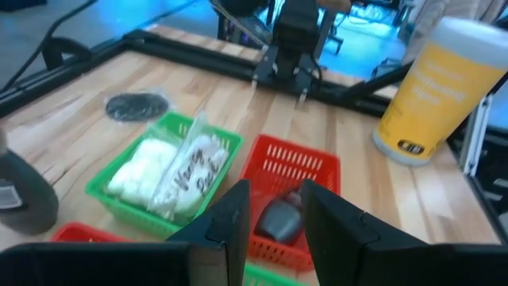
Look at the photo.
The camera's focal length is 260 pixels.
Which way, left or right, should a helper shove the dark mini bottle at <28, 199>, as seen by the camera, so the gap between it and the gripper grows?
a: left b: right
a
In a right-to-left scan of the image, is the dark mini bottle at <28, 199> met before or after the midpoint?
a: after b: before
a
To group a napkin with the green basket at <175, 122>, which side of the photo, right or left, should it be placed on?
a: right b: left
b
